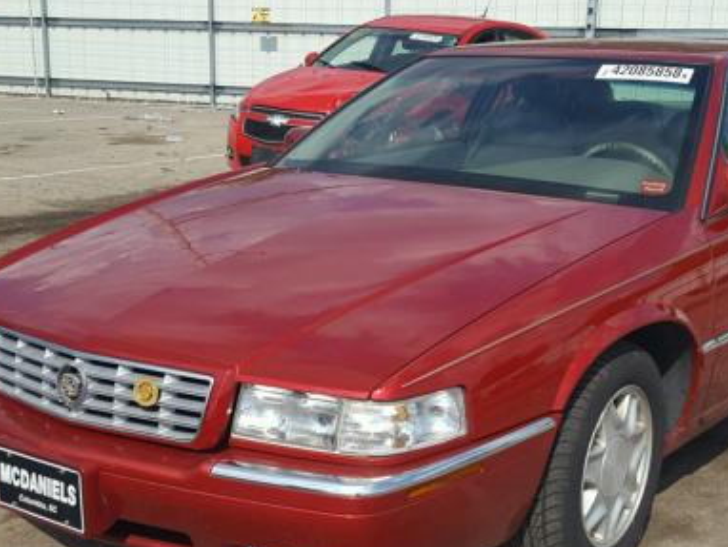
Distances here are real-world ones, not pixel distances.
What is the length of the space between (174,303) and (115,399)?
0.30 m

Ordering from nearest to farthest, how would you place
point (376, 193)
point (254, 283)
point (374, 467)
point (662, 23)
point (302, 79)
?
point (374, 467) → point (254, 283) → point (376, 193) → point (302, 79) → point (662, 23)

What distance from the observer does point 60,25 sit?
2214 cm

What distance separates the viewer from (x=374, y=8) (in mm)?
19715

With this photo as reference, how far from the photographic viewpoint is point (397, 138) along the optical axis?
177 inches

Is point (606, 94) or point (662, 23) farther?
point (662, 23)

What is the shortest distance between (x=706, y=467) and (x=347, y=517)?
215 cm

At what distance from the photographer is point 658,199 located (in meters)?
3.80

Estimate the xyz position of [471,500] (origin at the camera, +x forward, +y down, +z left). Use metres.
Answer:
(2.90, 0.53, -0.25)

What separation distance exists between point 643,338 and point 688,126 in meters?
0.84

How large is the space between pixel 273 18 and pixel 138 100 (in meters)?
3.00

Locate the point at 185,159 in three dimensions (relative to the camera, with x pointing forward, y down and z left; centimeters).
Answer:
(1372, -125, 195)

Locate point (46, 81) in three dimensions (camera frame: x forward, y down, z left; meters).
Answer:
(22.50, -3.43, 5.66)

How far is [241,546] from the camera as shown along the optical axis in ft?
9.40

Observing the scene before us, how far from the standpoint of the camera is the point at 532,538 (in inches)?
128

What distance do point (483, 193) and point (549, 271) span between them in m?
0.77

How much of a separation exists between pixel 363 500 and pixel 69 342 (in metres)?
0.87

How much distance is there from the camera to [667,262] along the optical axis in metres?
3.57

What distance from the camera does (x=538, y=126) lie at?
424cm

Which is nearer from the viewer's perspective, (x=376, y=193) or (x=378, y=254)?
(x=378, y=254)

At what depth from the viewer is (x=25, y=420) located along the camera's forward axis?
319cm

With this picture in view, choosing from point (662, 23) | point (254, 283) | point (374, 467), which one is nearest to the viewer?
point (374, 467)
